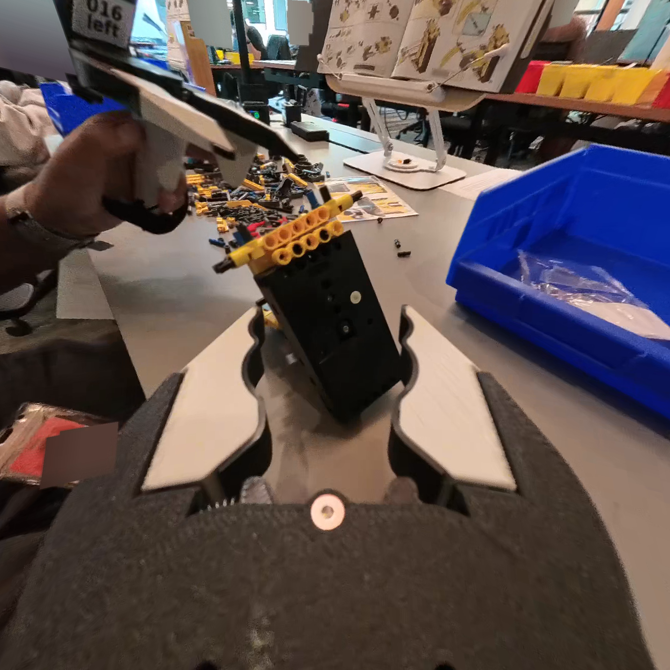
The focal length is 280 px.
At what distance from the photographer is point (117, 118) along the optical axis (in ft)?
0.66

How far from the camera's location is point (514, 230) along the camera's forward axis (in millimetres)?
302

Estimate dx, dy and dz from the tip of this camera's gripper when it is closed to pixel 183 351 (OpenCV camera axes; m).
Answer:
(-0.126, 0.028, 0.081)

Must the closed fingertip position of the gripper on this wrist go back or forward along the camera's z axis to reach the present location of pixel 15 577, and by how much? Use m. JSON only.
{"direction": "forward", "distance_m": 0.029}

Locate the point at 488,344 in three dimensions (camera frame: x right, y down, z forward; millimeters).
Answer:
(136, 8, 250)

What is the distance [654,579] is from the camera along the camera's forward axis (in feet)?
0.46

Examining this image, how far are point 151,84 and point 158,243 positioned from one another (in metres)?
0.20

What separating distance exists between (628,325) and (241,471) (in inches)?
13.46

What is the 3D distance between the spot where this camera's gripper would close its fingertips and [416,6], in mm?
526

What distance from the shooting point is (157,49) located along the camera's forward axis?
161.03 inches

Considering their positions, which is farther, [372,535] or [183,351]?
[183,351]

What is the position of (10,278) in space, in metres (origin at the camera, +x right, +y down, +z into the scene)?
(-0.317, -0.055, 0.275)

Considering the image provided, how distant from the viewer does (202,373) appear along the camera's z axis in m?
0.09

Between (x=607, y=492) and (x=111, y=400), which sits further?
(x=111, y=400)

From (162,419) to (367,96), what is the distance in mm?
617

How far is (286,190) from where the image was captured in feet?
1.55

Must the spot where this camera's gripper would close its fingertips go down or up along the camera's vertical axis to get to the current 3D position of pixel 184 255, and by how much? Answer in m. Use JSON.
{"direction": "up", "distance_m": 0.080}

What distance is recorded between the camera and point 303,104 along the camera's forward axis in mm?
894

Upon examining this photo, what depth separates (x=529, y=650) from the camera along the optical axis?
0.04 meters

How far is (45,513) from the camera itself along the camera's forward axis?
229 millimetres

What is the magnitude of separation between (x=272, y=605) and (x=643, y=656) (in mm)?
54

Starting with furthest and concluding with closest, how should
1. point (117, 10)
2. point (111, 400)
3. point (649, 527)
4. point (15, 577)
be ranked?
point (111, 400)
point (117, 10)
point (15, 577)
point (649, 527)

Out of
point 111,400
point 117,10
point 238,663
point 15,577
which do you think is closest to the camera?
point 238,663

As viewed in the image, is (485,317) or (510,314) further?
(485,317)

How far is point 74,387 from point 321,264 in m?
0.35

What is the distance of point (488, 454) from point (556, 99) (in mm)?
1851

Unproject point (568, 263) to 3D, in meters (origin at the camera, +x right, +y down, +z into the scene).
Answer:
(0.264, -0.081, 0.318)
